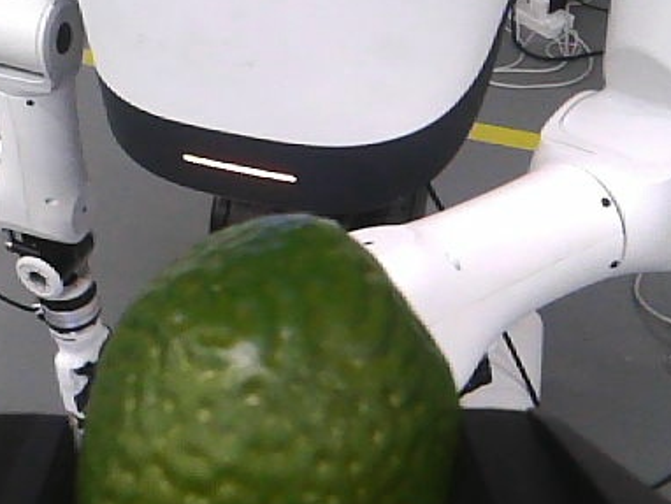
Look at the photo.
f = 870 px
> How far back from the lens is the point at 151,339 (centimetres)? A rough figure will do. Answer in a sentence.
The point at 151,339 is at a depth of 11 centimetres.
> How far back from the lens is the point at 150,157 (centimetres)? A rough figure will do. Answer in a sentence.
The point at 150,157 is at a depth of 57 centimetres.
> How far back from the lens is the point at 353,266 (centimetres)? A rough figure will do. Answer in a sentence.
The point at 353,266 is at a depth of 11 centimetres.
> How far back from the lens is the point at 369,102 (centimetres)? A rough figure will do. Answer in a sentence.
The point at 369,102 is at a depth of 49 centimetres.
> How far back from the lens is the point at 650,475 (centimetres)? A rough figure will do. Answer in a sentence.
The point at 650,475 is at a depth of 131 centimetres.
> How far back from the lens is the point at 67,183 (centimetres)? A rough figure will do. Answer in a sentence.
The point at 67,183 is at a depth of 76 centimetres.
